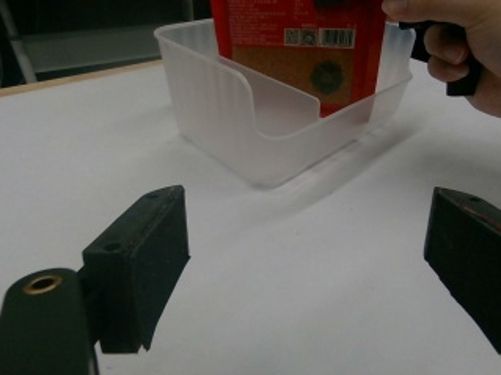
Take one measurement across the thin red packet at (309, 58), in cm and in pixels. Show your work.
Real size ≈ 13.8 cm
Edges: (225, 58), (379, 58)
Size in the image = 379 − 225 = 154 px
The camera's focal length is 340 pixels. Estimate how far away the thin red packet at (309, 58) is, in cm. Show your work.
Depth = focal length × real size ÷ size in the image = 340 × 13.8 ÷ 154 = 30.5 cm
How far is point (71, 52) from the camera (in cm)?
148.1
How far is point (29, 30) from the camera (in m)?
1.342
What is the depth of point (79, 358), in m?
0.045
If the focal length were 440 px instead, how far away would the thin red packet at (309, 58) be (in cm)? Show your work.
Depth = focal length × real size ÷ size in the image = 440 × 13.8 ÷ 154 = 39.4 cm
